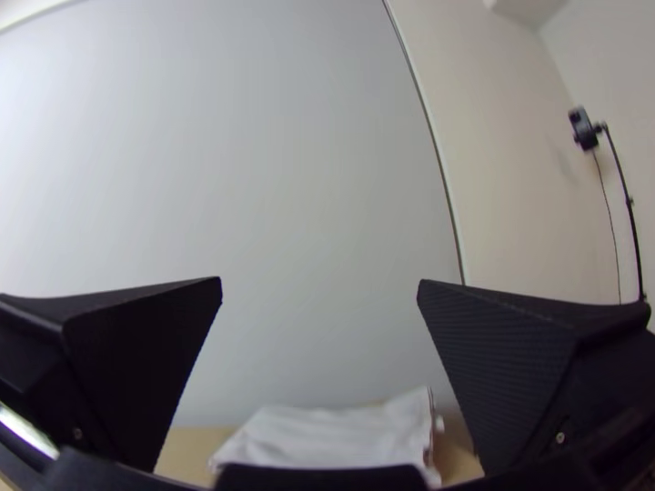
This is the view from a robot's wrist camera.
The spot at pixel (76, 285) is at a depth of 20 in.
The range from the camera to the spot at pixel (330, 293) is 25 in.
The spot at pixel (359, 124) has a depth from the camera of 27 in.
